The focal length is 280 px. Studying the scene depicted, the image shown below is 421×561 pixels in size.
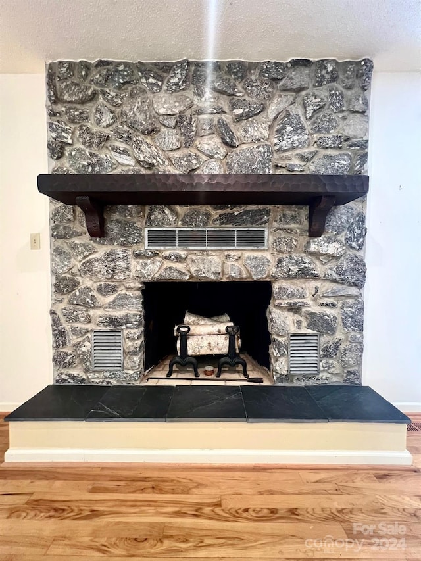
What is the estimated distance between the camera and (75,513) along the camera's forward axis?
1.11m

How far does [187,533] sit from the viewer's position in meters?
1.03

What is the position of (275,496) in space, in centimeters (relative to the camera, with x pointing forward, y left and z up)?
(118, -28, -92)

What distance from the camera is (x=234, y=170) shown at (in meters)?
1.61

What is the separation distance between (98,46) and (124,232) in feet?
3.31

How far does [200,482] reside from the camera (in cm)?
125

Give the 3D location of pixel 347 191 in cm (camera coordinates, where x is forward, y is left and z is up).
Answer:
(139, -69, 45)

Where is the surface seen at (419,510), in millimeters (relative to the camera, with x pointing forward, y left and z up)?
(1124, -851, -935)

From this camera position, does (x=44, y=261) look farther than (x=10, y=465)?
Yes

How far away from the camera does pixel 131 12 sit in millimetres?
1313

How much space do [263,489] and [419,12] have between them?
92.0 inches

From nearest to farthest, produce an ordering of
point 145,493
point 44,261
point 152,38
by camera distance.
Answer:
point 145,493 → point 152,38 → point 44,261

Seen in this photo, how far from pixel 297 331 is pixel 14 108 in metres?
2.22

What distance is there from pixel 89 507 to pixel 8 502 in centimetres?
35

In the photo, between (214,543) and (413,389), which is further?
(413,389)

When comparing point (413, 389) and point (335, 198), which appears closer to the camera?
point (335, 198)

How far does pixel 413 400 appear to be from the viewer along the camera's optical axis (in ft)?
5.92

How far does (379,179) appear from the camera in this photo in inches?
67.3

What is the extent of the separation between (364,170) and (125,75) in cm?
151

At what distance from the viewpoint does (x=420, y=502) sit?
1.16 m

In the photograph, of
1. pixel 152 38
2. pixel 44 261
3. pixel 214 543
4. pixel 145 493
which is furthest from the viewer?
pixel 44 261

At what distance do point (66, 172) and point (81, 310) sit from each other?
0.82 m

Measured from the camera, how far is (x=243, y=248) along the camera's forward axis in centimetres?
166
